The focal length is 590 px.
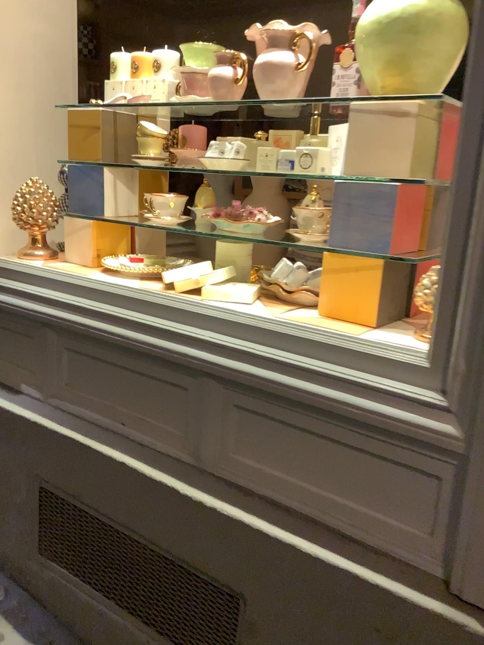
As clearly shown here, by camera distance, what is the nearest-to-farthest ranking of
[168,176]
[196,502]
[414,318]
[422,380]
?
[422,380] < [196,502] < [414,318] < [168,176]

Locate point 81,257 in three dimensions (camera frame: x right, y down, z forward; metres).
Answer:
(-0.48, -0.20, 1.78)

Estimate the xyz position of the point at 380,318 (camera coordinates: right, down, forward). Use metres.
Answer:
(0.29, -0.01, 1.24)

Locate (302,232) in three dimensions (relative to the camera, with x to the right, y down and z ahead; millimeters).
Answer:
(190, -284, 1871)

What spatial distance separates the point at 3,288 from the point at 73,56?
90 centimetres

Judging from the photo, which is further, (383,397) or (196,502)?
(196,502)

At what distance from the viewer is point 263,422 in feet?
3.79

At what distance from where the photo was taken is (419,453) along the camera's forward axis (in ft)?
3.16

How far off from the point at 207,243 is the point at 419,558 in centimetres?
138

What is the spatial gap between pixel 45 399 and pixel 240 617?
74cm

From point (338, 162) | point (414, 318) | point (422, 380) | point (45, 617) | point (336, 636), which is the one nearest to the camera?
point (422, 380)

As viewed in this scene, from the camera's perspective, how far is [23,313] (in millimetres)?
1546

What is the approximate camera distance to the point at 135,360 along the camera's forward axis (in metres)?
1.34

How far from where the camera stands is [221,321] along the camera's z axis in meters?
1.20

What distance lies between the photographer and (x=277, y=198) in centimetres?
208

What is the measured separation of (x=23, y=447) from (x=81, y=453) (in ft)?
0.80

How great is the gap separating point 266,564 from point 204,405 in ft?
1.07

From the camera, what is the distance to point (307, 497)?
3.66 ft

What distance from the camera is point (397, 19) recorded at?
3.76ft

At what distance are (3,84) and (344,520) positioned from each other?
5.18 feet

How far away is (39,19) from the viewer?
1837 mm

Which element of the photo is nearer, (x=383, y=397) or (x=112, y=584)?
(x=383, y=397)

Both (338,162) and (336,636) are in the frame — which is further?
(338,162)
